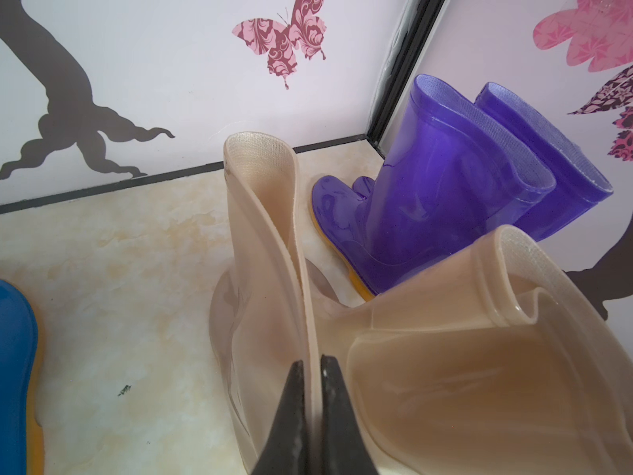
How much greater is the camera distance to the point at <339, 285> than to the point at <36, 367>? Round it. 0.15 meters
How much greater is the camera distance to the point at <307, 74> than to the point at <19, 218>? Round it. 0.16 meters
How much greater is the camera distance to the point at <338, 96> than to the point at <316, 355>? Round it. 0.52 meters
